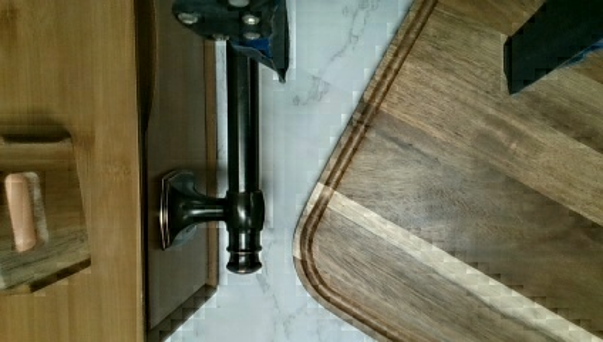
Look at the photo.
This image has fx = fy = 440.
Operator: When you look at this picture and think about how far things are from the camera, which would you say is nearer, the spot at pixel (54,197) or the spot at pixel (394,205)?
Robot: the spot at pixel (54,197)
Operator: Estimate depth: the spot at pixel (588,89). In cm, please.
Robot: 31.5 centimeters
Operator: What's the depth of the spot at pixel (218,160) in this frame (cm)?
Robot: 37.4 centimeters
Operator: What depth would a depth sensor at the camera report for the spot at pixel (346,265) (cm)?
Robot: 35.4 centimeters
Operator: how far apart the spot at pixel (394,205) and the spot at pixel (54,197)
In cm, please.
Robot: 23.1 centimeters
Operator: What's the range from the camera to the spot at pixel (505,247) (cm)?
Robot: 33.3 centimeters
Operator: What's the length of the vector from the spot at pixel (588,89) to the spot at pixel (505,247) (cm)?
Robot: 12.8 centimeters
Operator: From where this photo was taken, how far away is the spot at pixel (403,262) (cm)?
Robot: 34.6 centimeters
